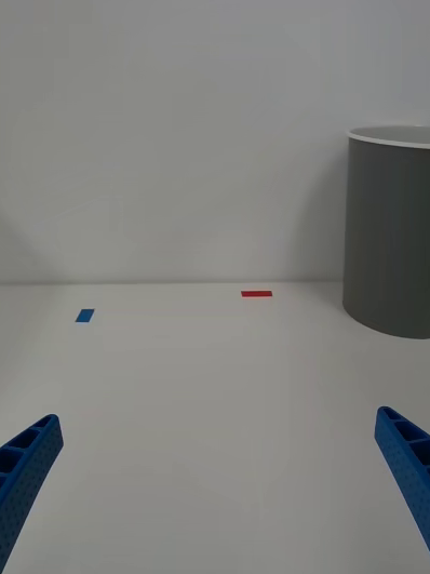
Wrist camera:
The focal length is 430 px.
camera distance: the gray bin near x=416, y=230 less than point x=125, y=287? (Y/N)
Y
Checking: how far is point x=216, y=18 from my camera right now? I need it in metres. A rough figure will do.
0.52 metres
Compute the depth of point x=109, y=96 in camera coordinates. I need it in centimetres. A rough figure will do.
55 centimetres
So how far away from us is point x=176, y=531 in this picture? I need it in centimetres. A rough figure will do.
29 centimetres
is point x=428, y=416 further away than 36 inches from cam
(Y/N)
N
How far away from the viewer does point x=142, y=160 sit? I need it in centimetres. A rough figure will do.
59 centimetres
